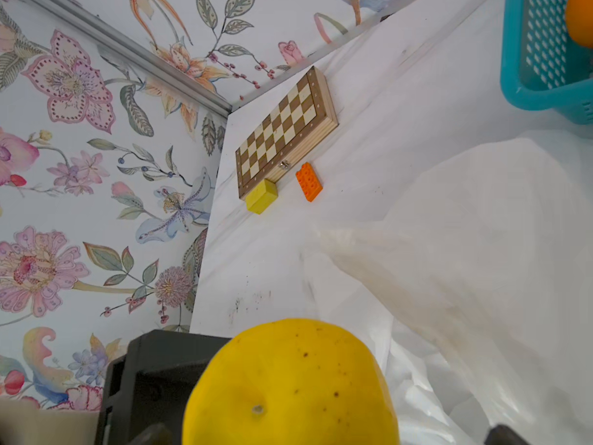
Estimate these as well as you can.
[request] If the goal is to move the gripper away from the teal basket near (555, 74), is the correct sideways direction left or right?
[reply] Left.
[request] compared to the teal basket near (555, 74), is the yellow fruit near (292, 444) closer to or farther from the camera?
[reply] Closer.
[request] Please say whether the teal basket near (555, 74) appears left or right of the yellow fruit near (292, 444) in the photo.
[reply] Right.
[request] With respect to the picture, does the yellow fruit near (292, 444) head down or up to reach the teal basket near (555, 74)?
[reply] Up.
